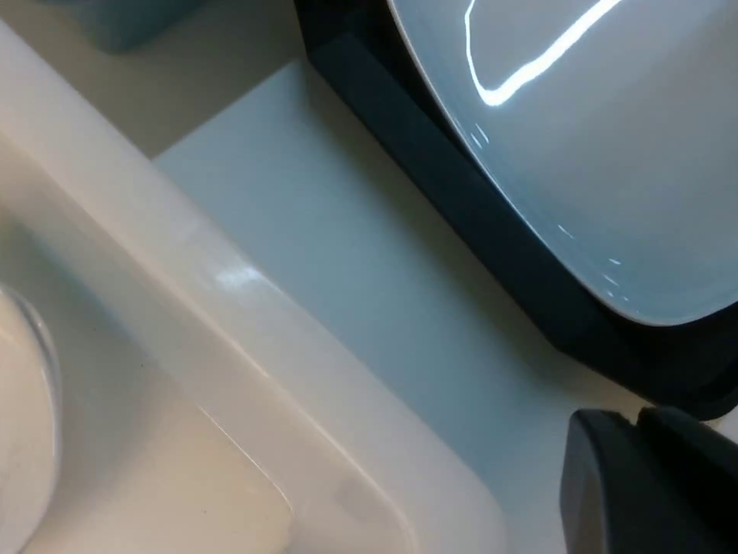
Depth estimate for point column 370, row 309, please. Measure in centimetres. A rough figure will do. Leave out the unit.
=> 31
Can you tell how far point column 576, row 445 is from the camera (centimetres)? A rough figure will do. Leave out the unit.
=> 11
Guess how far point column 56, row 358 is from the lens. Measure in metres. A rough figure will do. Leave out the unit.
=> 0.28
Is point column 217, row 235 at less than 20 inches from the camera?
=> Yes.
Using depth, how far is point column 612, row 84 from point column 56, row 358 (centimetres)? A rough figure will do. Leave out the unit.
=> 30
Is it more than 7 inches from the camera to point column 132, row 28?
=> Yes.
